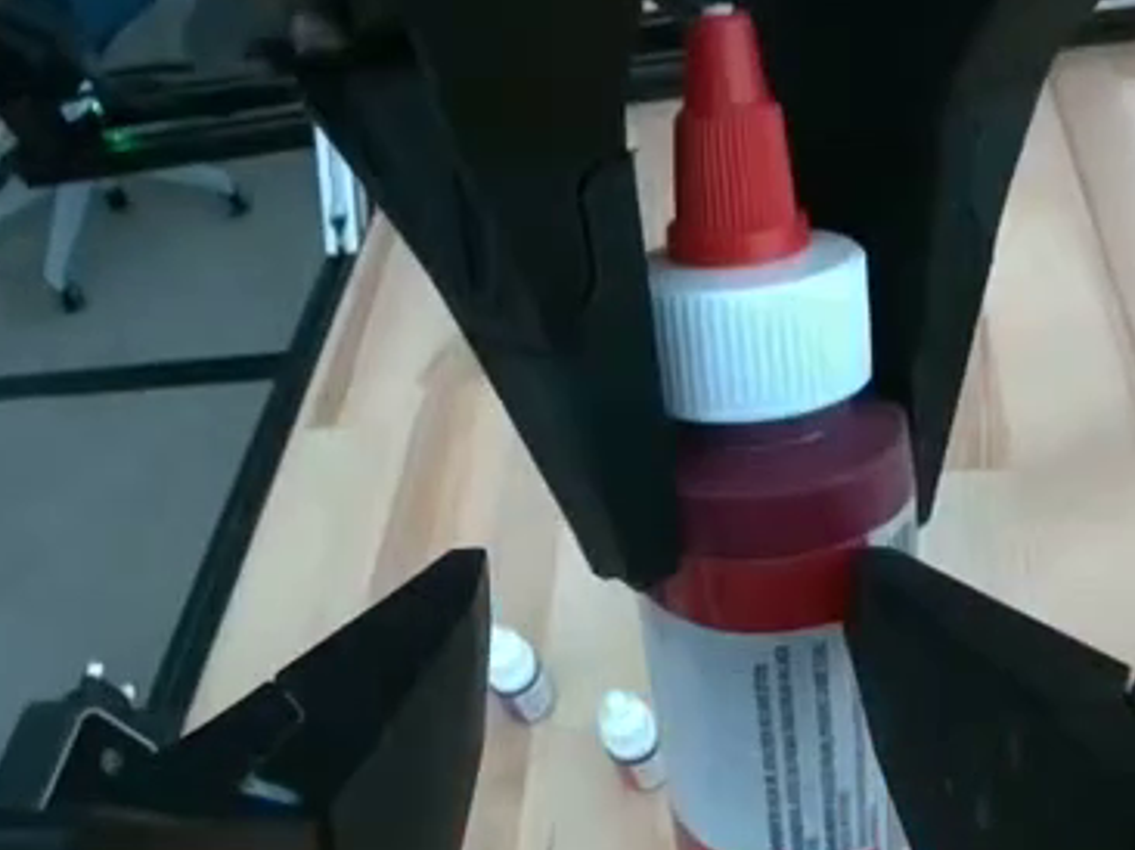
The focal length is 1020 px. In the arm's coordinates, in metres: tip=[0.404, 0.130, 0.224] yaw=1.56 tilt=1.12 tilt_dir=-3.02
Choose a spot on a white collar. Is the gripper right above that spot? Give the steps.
White collar: pixel (764, 339)
Spot straight below the gripper: (705, 634)
Error right in the image ≈ 0.013 m
Error up in the image ≈ 0.017 m
Image right, in the arm's axes = (cos(yaw), sin(yaw)) = (cos(1.56), sin(1.56)) = (0.011, 1.000)
Image up, in the arm's axes = (-sin(yaw), cos(yaw)) = (-1.000, 0.011)
Move = error right × image right + error up × image up = 0.013 × (0.011, 1.000) + 0.017 × (-1.000, 0.011) = (-0.017, 0.013) m
New position = tip + move = (0.404, 0.130) + (-0.017, 0.013) = (0.387, 0.143) m
Length of the move = √((-0.017)² + 0.013²) = 0.021 m
Lined up (within 0.02 m)? 0.021 ≥ 0.02, so no
